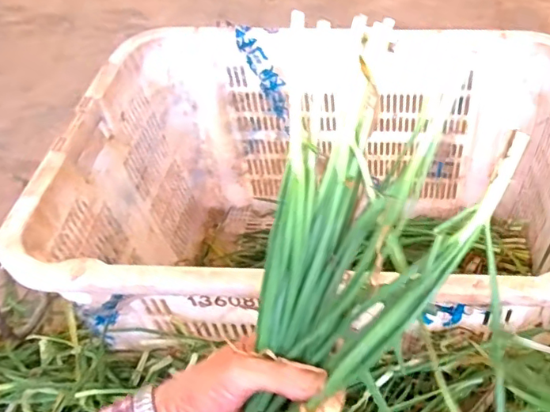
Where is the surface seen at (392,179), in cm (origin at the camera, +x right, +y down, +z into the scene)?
(22.3, -4.9, 98.1)

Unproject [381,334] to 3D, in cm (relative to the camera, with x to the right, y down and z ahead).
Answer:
(6.5, 7.8, 31.3)

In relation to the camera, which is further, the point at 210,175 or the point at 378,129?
the point at 210,175

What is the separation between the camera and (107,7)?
5.278 ft

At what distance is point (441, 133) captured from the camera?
2.845 ft

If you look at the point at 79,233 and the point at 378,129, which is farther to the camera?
the point at 378,129

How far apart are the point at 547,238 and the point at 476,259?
0.111 m

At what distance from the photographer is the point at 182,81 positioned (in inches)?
35.33

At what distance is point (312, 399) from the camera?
31.7 centimetres

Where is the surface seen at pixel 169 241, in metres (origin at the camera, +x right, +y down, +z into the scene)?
(-0.169, 0.061, 0.934)

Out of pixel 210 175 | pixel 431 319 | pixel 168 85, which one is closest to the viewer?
pixel 431 319

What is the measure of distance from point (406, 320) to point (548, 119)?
58.6cm

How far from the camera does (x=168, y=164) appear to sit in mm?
940

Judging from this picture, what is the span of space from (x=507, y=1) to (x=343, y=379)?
1522 millimetres

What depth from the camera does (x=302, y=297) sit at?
1.118 ft

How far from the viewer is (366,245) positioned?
331 millimetres

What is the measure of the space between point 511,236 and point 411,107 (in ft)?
0.880

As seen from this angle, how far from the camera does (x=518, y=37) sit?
73.6cm

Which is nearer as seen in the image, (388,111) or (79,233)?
(79,233)

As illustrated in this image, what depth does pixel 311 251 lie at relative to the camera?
33.7cm

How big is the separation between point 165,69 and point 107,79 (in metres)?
0.120

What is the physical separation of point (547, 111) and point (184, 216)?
643 millimetres

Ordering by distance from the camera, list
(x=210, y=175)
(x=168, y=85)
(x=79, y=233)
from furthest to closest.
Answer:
(x=210, y=175) > (x=168, y=85) > (x=79, y=233)
